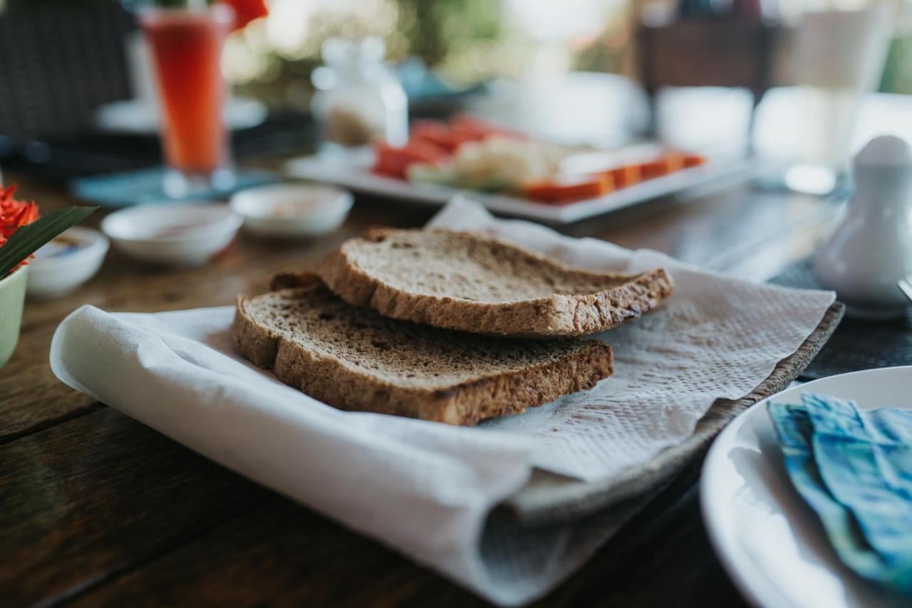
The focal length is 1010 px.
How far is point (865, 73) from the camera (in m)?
0.613
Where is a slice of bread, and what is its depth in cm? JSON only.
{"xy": [406, 358], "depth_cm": 35.1}
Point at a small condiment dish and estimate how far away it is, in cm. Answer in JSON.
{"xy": [172, 231], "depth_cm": 53.0}
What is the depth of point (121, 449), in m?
0.320
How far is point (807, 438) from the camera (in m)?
0.284
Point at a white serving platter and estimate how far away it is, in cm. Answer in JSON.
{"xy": [515, 204], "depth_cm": 56.4}
